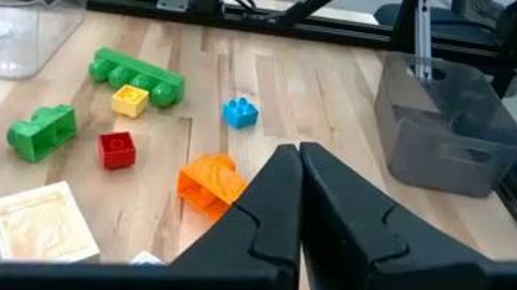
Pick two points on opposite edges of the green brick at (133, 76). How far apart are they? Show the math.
Actual size ≈ 12.8 cm
Edge pixels: (92, 61), (183, 95)
Size in pixels = √((183 - 92)² + (95 - 61)²) = 97 px
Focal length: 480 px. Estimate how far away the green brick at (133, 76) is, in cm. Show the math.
Distance from the camera = focal length × actual size / size in pixels = 480 × 12.8 / 97 = 63.3 cm
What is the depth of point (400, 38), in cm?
84.9
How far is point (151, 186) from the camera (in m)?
0.47
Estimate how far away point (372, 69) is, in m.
0.78
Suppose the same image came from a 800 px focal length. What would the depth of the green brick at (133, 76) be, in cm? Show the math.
Distance from the camera = focal length × actual size / size in pixels = 800 × 12.8 / 97 = 105.6 cm
